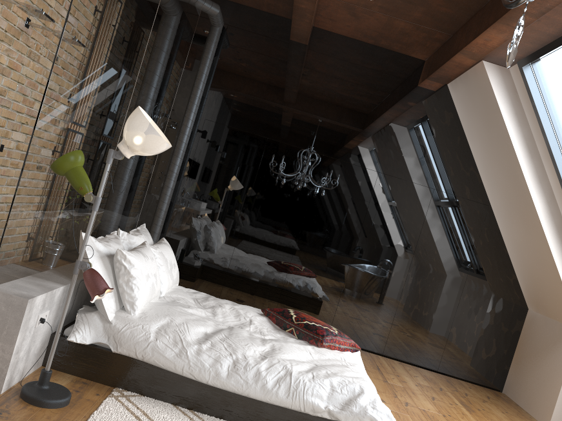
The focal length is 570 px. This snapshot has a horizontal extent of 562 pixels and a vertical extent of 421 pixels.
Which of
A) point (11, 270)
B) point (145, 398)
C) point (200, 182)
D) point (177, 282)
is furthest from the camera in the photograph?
point (200, 182)

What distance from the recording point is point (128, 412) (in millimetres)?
3034

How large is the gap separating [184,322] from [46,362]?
0.84 meters

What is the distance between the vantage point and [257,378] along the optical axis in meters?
3.34

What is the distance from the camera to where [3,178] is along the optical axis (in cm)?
489

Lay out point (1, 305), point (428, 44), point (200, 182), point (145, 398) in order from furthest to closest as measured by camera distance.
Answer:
point (200, 182) > point (428, 44) > point (145, 398) > point (1, 305)

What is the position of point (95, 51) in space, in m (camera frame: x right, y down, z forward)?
(-1.06, -0.91, 3.27)

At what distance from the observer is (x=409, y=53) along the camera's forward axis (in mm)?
6451

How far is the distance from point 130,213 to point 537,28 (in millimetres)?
3717

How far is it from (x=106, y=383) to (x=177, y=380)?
1.36 ft

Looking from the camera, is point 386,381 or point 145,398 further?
point 386,381

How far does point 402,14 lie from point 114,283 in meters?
3.70

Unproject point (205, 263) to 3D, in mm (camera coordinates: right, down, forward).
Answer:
(-865, 606, 6532)

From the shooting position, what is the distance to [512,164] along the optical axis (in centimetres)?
563

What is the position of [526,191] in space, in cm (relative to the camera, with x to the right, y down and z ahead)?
(236, -18, 554)

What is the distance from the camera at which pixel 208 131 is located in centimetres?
652

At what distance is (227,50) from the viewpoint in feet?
21.4

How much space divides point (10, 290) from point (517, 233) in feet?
16.6

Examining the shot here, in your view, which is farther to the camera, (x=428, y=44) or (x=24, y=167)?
(x=428, y=44)

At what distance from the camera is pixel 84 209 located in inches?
154

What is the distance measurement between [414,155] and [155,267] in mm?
3692

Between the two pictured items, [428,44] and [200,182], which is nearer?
[428,44]

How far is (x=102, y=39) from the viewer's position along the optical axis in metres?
3.32
